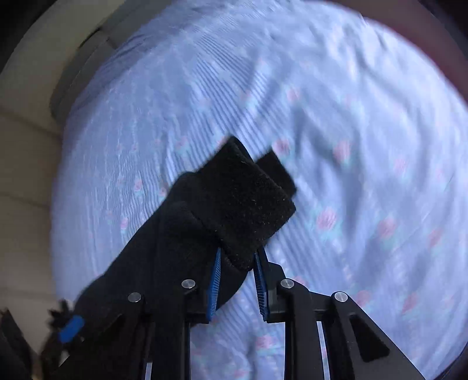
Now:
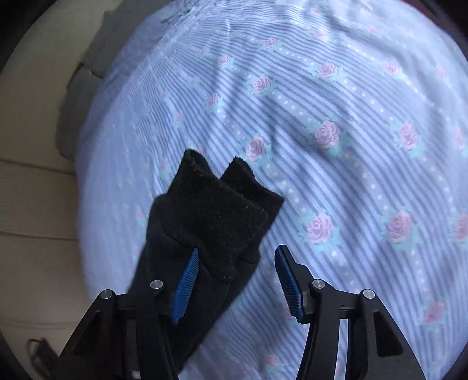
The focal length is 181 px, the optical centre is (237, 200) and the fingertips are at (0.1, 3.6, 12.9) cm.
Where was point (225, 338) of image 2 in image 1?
[218, 320]
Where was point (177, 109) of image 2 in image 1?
[205, 94]
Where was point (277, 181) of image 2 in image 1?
[296, 178]
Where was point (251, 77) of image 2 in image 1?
[285, 87]
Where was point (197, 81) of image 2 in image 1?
[230, 75]
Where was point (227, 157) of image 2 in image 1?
[255, 149]
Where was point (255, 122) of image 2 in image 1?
[283, 125]
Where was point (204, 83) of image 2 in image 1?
[238, 79]
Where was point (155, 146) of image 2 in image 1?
[173, 123]
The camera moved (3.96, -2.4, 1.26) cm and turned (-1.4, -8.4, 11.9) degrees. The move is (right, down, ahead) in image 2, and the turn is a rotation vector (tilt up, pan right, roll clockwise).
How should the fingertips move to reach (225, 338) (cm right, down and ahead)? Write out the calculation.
Same point in image 1: (218, 320)
Lens distortion: too large to triangulate
Estimated depth: about 14.2 cm
Right of the camera: about -1.2 cm
Down from the camera: about 13.9 cm
From the fingertips = (right, down, depth) - fingertips = (-1.2, 13.9, 14.2) - (0.1, 3.6, 12.9) = (-1.3, 10.3, 1.3) cm
If I closed now, would that point be between the fingertips? no
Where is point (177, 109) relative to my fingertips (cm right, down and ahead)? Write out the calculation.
Same point in image 1: (205, 94)
Lens distortion: large, but it has little effect on this depth
With the camera's turn undone = (205, 94) rotated by (1.4, 8.4, -11.9) degrees = (210, 97)
Shift in x = 210 - 177 = 33 px
Pixels from centre = 210 - 237 = -27 px
Depth = (focal length * move right - pixels from centre * move ahead) / shift = (181 * 3.96 - (-27) * 1.26) / 33 = (716.76 - (-34.02)) / 33 = 750.78 / 33 = 22.8 cm
Right of the camera: about -8.6 cm
Down from the camera: about -13.4 cm
From the fingertips = (right, down, depth) - fingertips = (-8.6, -13.4, 22.8) - (0.1, 3.6, 12.9) = (-8.7, -17.0, 9.9) cm
If I closed now, would that point be between the fingertips? no
